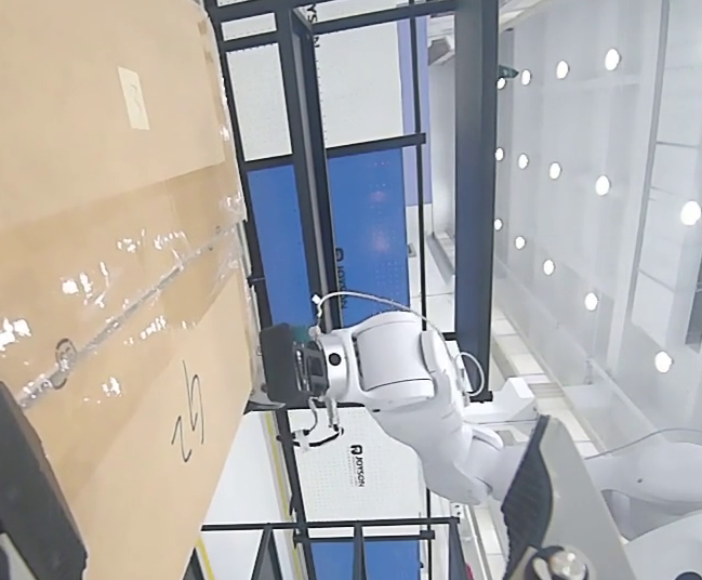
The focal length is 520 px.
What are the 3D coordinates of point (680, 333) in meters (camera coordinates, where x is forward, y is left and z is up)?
(4.538, -2.706, -0.365)

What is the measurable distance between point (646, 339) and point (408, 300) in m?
2.728

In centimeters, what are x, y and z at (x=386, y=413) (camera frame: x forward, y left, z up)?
(59.2, -4.2, -14.1)

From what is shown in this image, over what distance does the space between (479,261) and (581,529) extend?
106.5 cm

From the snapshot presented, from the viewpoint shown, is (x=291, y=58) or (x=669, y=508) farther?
(x=291, y=58)

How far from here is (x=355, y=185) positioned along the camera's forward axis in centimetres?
324.7

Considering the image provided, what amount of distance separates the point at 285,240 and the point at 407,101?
100.3 cm

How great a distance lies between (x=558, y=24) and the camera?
5.794 m

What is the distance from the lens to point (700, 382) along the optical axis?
4349 millimetres

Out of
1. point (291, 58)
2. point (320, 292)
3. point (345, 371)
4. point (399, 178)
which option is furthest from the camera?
point (399, 178)

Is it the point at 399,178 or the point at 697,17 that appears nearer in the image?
the point at 399,178

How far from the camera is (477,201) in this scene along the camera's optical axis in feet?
3.612

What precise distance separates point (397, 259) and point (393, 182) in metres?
0.449

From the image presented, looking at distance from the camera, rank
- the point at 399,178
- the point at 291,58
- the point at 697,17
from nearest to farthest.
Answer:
1. the point at 291,58
2. the point at 399,178
3. the point at 697,17

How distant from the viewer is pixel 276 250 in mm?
3239

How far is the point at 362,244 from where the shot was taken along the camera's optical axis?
10.946 feet

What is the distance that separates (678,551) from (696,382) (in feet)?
15.303

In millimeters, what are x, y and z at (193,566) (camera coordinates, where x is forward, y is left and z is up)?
(1785, 599, -1051)

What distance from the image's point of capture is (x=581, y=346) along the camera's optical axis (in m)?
5.497

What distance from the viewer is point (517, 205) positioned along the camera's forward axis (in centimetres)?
637.6

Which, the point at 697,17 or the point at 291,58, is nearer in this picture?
the point at 291,58

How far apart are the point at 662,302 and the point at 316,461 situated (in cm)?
327.2

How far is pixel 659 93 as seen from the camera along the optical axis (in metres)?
4.795
